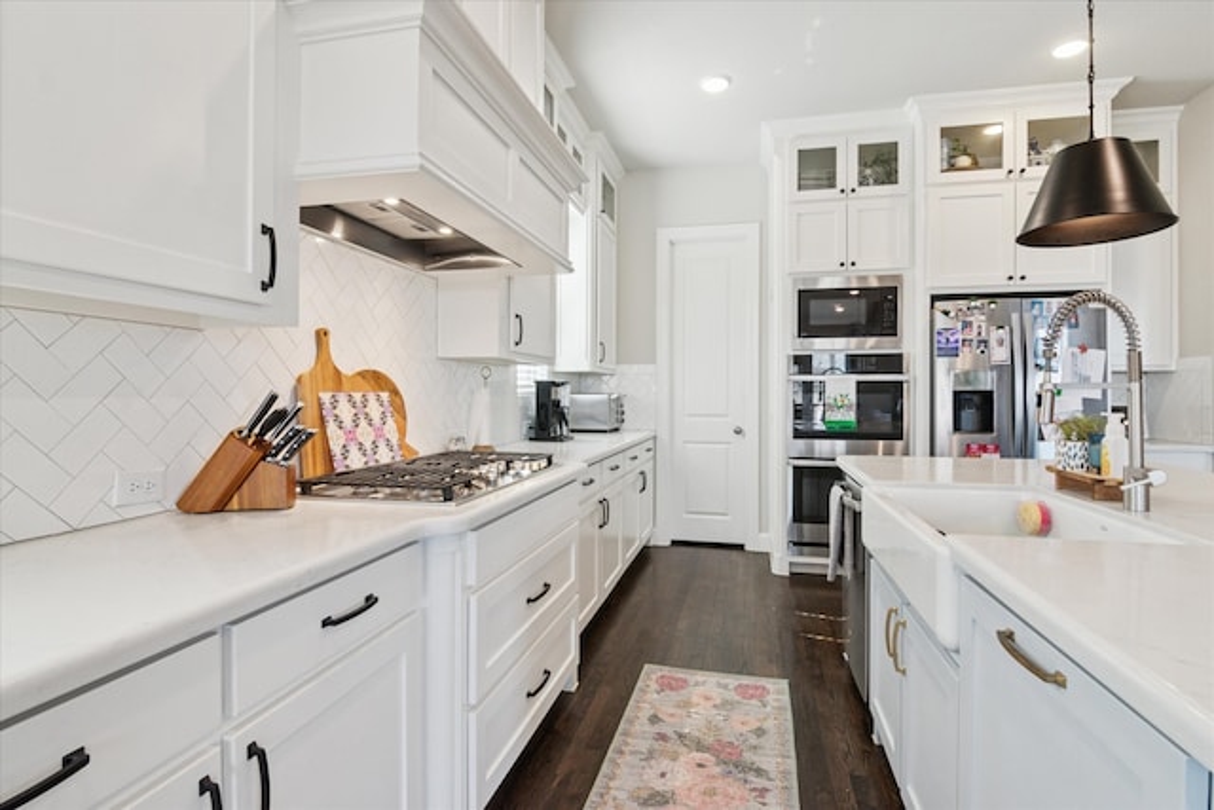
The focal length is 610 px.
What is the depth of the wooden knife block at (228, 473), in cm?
142.8
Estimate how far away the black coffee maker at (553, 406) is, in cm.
358.0
